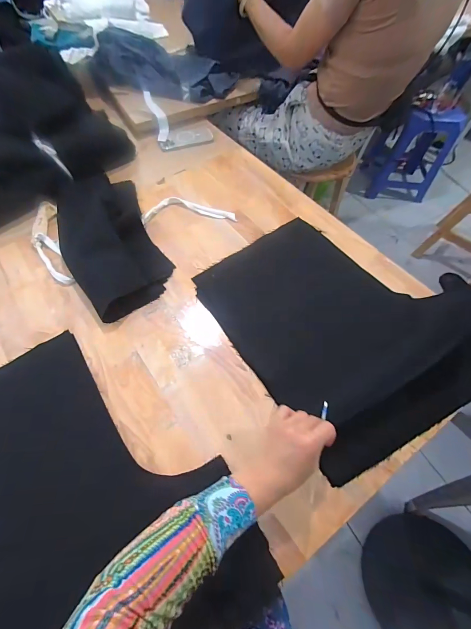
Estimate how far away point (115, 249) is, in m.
0.594
